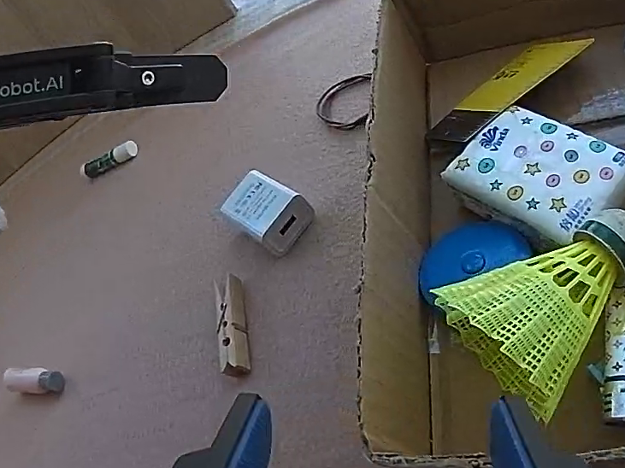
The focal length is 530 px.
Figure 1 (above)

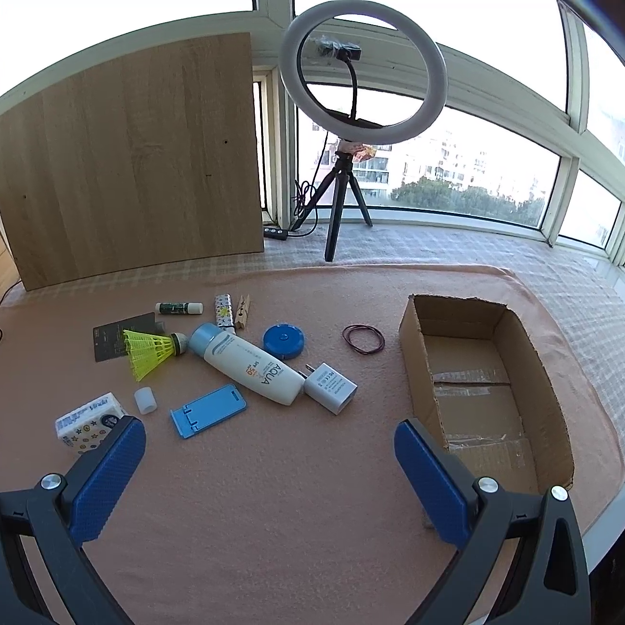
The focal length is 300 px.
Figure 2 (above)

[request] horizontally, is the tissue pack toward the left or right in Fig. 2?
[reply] left
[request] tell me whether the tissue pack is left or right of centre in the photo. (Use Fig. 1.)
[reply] right
